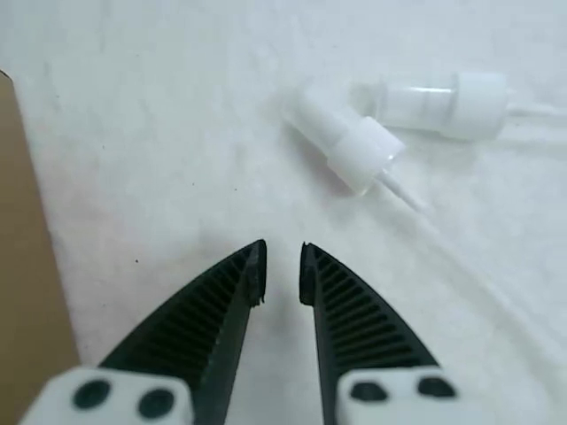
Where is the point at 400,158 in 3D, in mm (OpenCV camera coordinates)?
(42, -21, 153)

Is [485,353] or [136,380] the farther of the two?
[485,353]

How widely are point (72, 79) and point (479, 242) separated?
179 millimetres

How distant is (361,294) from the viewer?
4.30 inches

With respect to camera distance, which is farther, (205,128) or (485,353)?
(205,128)

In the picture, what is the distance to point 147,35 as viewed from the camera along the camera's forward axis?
17.6cm

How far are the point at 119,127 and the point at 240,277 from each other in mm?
93

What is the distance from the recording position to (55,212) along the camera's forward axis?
161 mm

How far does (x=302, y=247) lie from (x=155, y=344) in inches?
2.43

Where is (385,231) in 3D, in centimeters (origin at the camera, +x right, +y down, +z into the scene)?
(3.5, 0.7, 14.8)

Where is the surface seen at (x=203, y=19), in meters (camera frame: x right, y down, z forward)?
(-0.039, -0.085, 0.175)

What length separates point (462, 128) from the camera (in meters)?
0.137

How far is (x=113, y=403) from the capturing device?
0.069m

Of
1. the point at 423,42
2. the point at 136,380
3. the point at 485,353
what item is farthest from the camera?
the point at 423,42

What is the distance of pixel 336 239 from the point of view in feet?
0.487

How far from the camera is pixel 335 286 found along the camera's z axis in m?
0.114

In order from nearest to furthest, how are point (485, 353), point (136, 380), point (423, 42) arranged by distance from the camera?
point (136, 380) < point (485, 353) < point (423, 42)

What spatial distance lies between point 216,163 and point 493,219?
106 millimetres

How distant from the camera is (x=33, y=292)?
136 mm

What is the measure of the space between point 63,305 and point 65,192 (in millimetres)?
45

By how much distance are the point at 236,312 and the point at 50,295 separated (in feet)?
0.262

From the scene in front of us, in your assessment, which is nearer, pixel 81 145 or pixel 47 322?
pixel 47 322

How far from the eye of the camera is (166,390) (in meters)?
0.072
